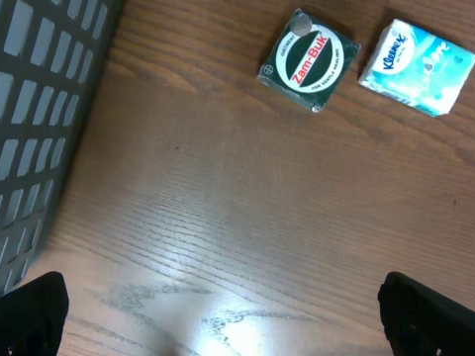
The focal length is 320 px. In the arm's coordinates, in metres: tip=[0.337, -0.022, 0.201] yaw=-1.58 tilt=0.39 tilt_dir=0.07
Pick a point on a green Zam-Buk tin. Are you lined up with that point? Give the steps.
Green Zam-Buk tin: at (309, 61)
Spot straight below the gripper: (227, 200)
Error right in the image: about 0.068 m
Error up in the image: about 0.120 m
Image right, in the arm's axes = (cos(yaw), sin(yaw)) = (cos(-1.58), sin(-1.58)) = (-0.009, -1.000)
Image up, in the arm's axes = (-sin(yaw), cos(yaw)) = (1.000, -0.009)
Move = error right * image right + error up * image up = 0.068 * (-0.009, -1.000) + 0.120 * (1.000, -0.009) = (0.119, -0.069) m
Target = tip + move = (0.337, -0.022) + (0.119, -0.069) = (0.456, -0.091) m
Distance to move = sqrt(0.119^2 + (-0.069)^2) = 0.138 m
Lined up (within 0.02 m)? 0.138 >= 0.02, so no
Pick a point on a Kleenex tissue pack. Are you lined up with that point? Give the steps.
Kleenex tissue pack: at (418, 67)
Spot straight below the gripper: (227, 200)
Error right in the image: about 0.154 m
Error up in the image: about 0.114 m
Image right, in the arm's axes = (cos(yaw), sin(yaw)) = (cos(-1.58), sin(-1.58)) = (-0.009, -1.000)
Image up, in the arm's axes = (-sin(yaw), cos(yaw)) = (1.000, -0.009)
Move = error right * image right + error up * image up = 0.154 * (-0.009, -1.000) + 0.114 * (1.000, -0.009) = (0.113, -0.155) m
Target = tip + move = (0.337, -0.022) + (0.113, -0.155) = (0.450, -0.177) m
Distance to move = sqrt(0.113^2 + (-0.155)^2) = 0.192 m
Lined up (within 0.02 m)? 0.192 >= 0.02, so no
